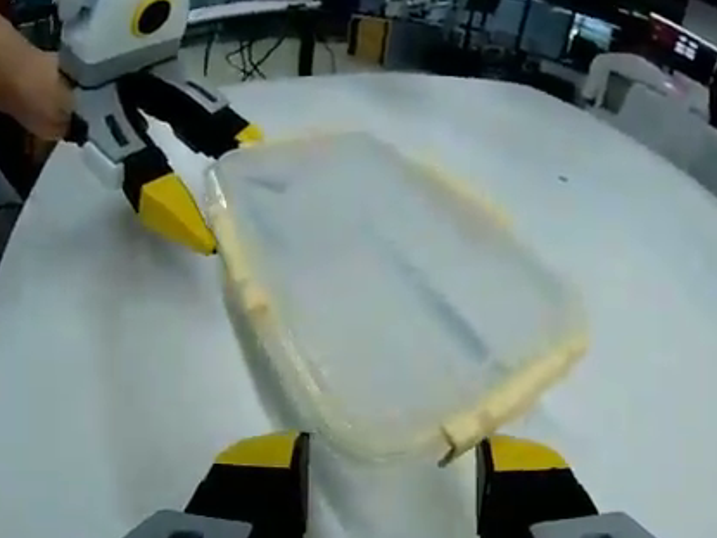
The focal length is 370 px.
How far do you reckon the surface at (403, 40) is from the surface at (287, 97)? 4.876 m
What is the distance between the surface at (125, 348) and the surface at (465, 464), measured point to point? 0.180 m
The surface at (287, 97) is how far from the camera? 0.513 m
